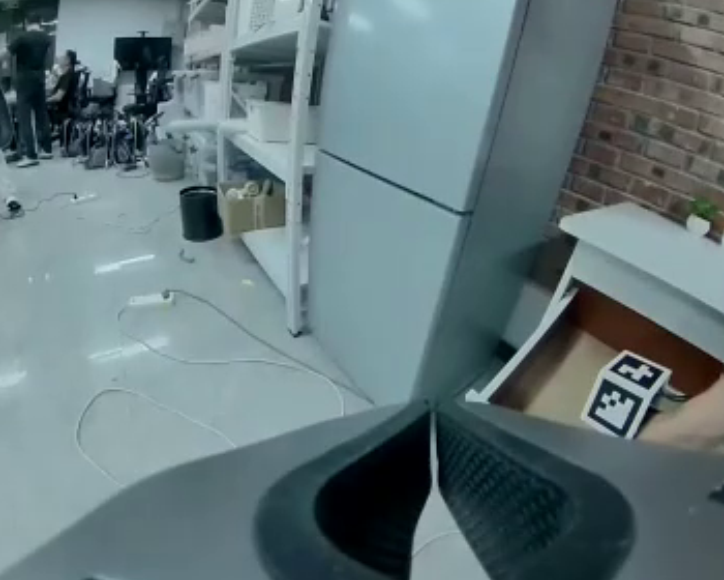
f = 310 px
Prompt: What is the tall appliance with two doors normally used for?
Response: Keeping food cold

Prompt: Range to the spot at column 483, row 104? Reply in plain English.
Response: I'd estimate 395 millimeters.

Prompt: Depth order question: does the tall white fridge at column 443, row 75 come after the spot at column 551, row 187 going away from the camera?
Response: no

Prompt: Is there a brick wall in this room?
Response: Yes, there is a brick wall on the right side.

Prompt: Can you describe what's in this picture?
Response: A gripper's view of an indoor workspace shows a tall fridge beside white shelves, an open drawer holding a block with black-and-white markers, cables on a shiny floor, and people in the background.

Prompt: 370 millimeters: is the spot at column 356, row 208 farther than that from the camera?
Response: yes

